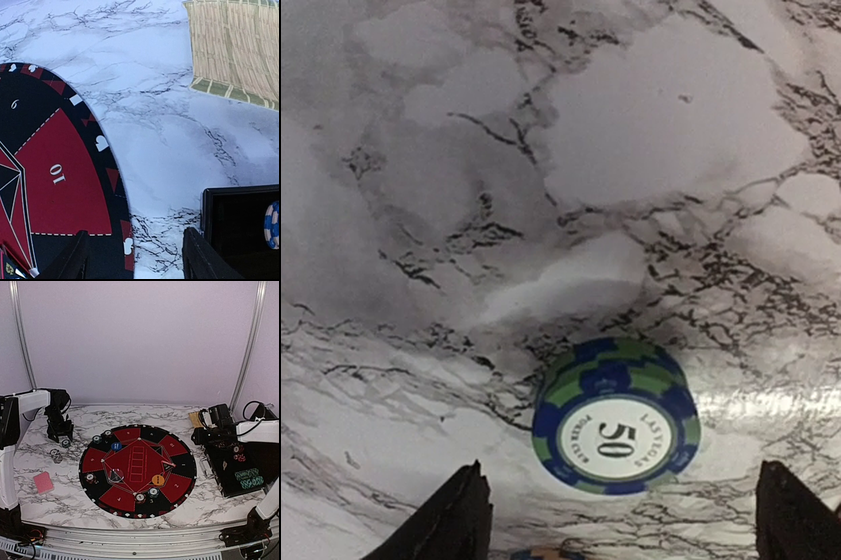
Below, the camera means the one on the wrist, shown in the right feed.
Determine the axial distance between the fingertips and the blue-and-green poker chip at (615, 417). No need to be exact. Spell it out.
One centimetre
